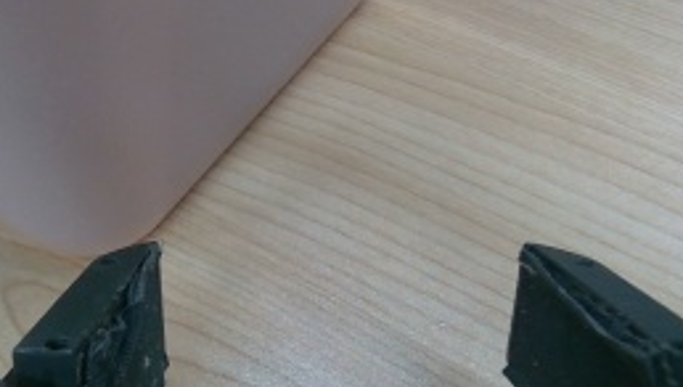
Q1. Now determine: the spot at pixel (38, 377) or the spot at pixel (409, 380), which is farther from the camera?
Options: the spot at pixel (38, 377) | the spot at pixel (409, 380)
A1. the spot at pixel (409, 380)

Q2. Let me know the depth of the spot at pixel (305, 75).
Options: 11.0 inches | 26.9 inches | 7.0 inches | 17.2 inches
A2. 7.0 inches

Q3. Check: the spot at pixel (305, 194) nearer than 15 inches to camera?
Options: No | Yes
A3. Yes

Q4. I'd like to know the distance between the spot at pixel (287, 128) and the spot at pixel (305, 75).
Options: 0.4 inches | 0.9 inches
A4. 0.9 inches

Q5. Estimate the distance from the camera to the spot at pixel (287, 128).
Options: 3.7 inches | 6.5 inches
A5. 6.5 inches

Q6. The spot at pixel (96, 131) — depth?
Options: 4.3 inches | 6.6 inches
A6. 4.3 inches

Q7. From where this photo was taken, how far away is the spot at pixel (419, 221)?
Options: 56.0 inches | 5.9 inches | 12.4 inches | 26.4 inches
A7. 5.9 inches

